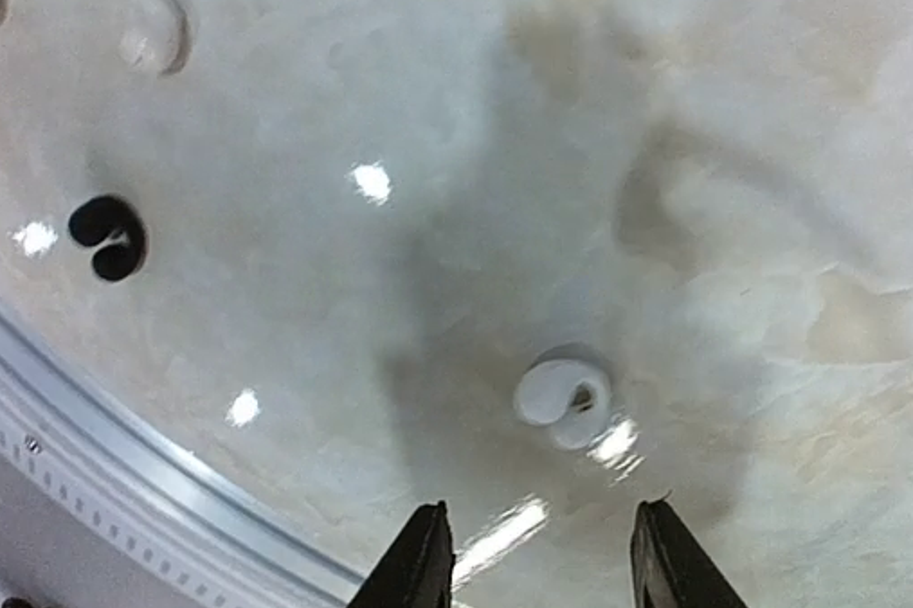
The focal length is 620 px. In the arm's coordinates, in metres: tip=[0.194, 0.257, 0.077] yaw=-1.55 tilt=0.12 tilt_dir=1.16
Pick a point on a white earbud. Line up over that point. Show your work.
White earbud: at (562, 398)
Spot straight below the gripper: (566, 318)
Offset right in the image ≈ -0.002 m
Offset up in the image ≈ -0.028 m
Image right, in the arm's axes = (cos(yaw), sin(yaw)) = (cos(-1.55), sin(-1.55)) = (0.021, -1.000)
Image up, in the arm's axes = (-sin(yaw), cos(yaw)) = (1.000, 0.021)
Move = offset right × image right + offset up × image up = -0.002 × (0.021, -1.000) + (-0.028) × (1.000, 0.021) = (-0.028, 0.001) m
Target = tip + move = (0.194, 0.257) + (-0.028, 0.001) = (0.166, 0.258) m
Length of the move = √((-0.028)² + 0.001²) = 0.028 m
Lined up before the move (within 0.02 m)? 0.028 ≥ 0.02, so no
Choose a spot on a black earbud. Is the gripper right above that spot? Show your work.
Black earbud: at (108, 236)
Spot straight below the gripper: (566, 318)
Offset right in the image ≈ -0.136 m
Offset up in the image ≈ 0.022 m
Image right, in the arm's axes = (cos(yaw), sin(yaw)) = (cos(-1.55), sin(-1.55)) = (0.021, -1.000)
Image up, in the arm's axes = (-sin(yaw), cos(yaw)) = (1.000, 0.021)
Move = offset right × image right + offset up × image up = -0.136 × (0.021, -1.000) + 0.022 × (1.000, 0.021) = (0.019, 0.136) m
Target = tip + move = (0.194, 0.257) + (0.019, 0.136) = (0.213, 0.393) m
Length of the move = √(0.019² + 0.136²) = 0.137 m
Lined up (within 0.02 m)? 0.137 ≥ 0.02, so no
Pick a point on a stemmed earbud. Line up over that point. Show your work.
Stemmed earbud: at (150, 20)
Spot straight below the gripper: (566, 318)
Offset right in the image ≈ -0.109 m
Offset up in the image ≈ 0.082 m
Image right, in the arm's axes = (cos(yaw), sin(yaw)) = (cos(-1.55), sin(-1.55)) = (0.021, -1.000)
Image up, in the arm's axes = (-sin(yaw), cos(yaw)) = (1.000, 0.021)
Move = offset right × image right + offset up × image up = -0.109 × (0.021, -1.000) + 0.082 × (1.000, 0.021) = (0.080, 0.111) m
Target = tip + move = (0.194, 0.257) + (0.080, 0.111) = (0.274, 0.368) m
Length of the move = √(0.080² + 0.111²) = 0.137 m
Lined up before the move (within 0.02 m)? 0.137 ≥ 0.02, so no
